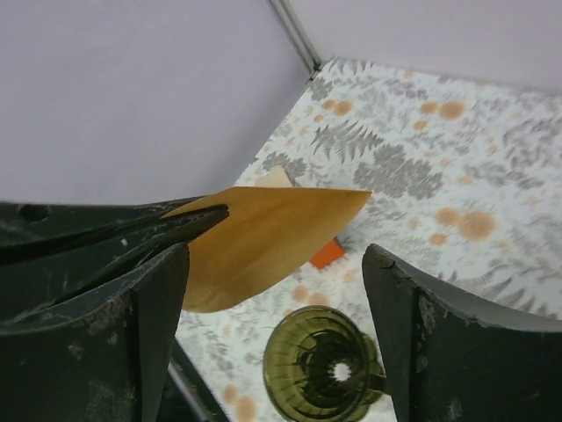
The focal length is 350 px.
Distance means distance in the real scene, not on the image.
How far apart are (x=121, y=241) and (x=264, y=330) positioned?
19.18 inches

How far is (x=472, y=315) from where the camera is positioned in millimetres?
74

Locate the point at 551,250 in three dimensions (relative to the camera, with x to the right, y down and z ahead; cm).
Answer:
(34.7, 4.8, 43.5)

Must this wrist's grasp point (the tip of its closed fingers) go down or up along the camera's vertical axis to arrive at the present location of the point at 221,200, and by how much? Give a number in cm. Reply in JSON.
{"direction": "up", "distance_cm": 2.3}

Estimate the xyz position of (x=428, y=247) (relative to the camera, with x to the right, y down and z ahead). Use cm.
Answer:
(22.4, 5.3, 51.3)

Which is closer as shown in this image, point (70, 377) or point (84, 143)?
point (70, 377)

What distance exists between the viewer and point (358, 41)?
0.711 m

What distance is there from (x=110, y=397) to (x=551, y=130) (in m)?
0.626

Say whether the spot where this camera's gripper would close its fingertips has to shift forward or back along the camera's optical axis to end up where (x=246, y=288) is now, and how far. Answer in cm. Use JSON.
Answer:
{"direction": "forward", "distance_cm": 3.0}

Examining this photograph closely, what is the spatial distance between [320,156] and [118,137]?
1.284 feet

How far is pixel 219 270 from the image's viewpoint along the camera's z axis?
0.171 meters

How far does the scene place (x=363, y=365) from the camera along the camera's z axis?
0.298 meters

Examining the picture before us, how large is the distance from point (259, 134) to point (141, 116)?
0.980 ft

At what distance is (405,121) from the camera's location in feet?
2.074

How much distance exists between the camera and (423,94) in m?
0.639

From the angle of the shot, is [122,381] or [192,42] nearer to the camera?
[122,381]

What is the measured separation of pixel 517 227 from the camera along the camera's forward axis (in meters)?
0.465

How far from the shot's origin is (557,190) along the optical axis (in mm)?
461

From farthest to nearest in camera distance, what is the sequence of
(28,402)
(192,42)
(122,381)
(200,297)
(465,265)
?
1. (192,42)
2. (465,265)
3. (200,297)
4. (122,381)
5. (28,402)

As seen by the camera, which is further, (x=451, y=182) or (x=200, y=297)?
(x=451, y=182)

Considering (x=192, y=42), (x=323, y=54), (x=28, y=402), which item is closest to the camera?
(x=28, y=402)

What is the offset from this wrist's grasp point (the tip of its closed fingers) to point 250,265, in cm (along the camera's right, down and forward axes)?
(-1.3, 0.9, 2.7)

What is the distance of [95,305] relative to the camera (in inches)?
3.30

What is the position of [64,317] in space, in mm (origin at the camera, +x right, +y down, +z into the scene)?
(-48, 23, 75)

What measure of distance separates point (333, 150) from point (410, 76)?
0.208m

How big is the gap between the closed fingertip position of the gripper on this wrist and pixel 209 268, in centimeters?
3.9

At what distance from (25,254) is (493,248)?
52.0cm
